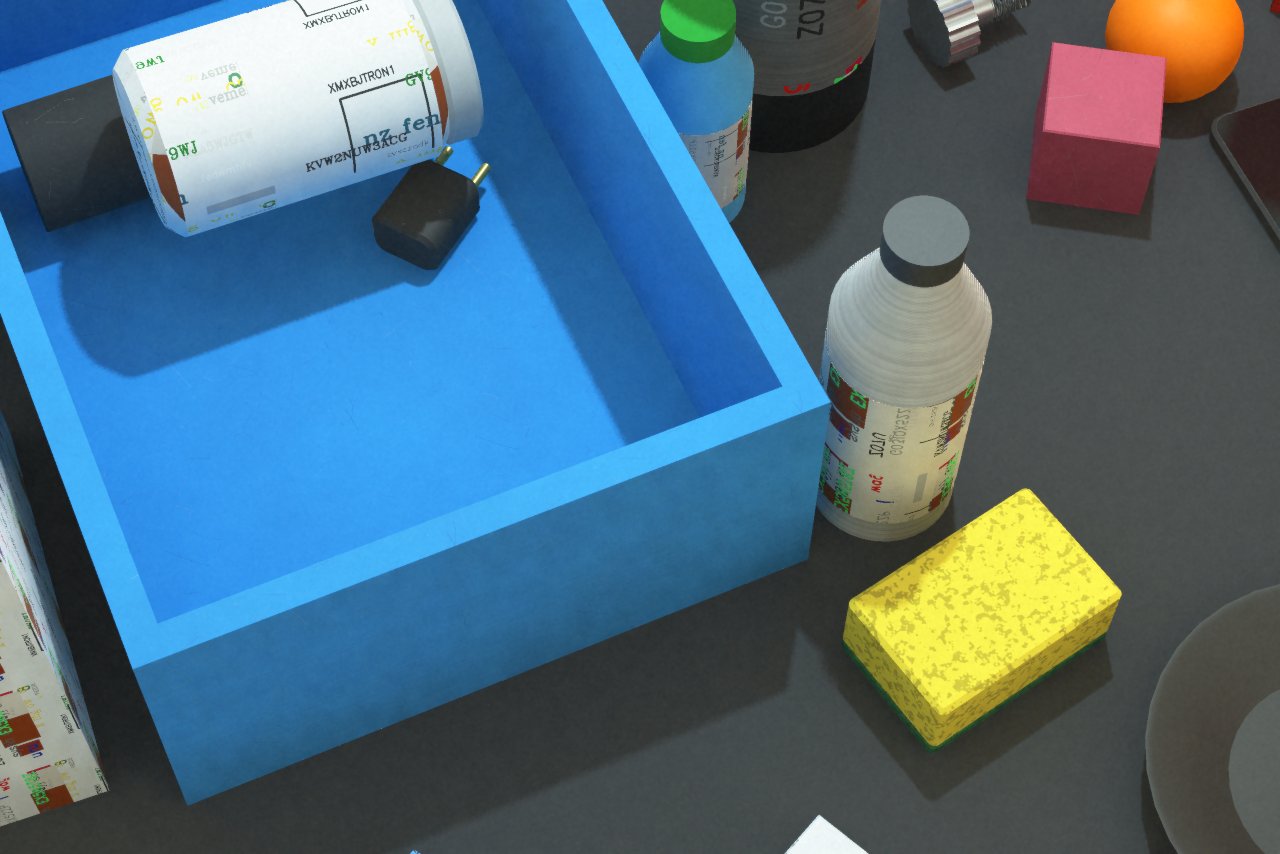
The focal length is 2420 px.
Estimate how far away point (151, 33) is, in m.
1.101
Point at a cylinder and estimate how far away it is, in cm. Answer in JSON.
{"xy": [76, 153], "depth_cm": 100.5}
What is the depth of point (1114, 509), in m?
0.981
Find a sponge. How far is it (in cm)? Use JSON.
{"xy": [979, 619], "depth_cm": 91.2}
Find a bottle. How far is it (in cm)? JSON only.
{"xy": [901, 374], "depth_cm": 86.8}
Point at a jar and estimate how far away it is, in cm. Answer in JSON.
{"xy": [294, 103], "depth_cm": 95.0}
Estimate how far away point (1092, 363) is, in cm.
101.7
